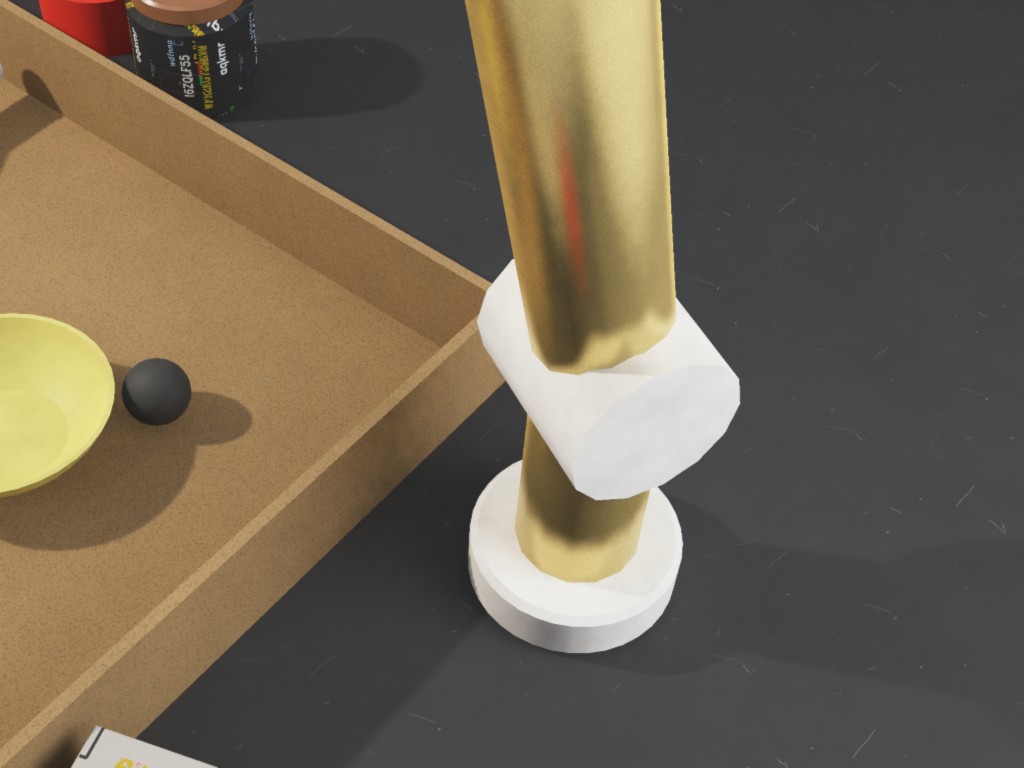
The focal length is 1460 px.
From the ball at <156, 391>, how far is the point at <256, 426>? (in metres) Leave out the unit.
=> 0.065
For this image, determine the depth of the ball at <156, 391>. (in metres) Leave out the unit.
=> 0.836
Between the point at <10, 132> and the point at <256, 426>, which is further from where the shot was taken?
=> point at <10, 132>
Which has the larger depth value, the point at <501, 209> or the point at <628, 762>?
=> point at <501, 209>
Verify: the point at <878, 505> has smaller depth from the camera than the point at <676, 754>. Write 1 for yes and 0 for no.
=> 0
